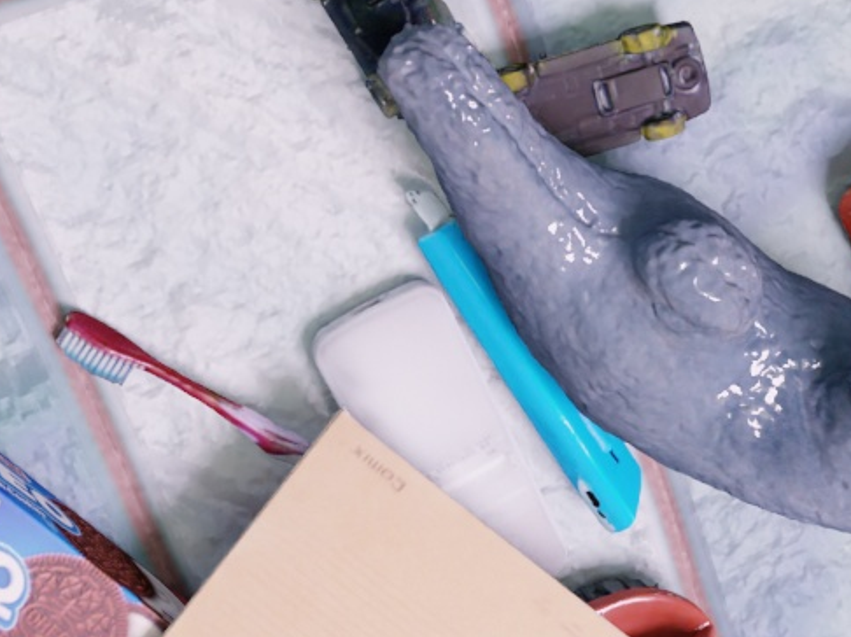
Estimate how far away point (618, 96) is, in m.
0.584
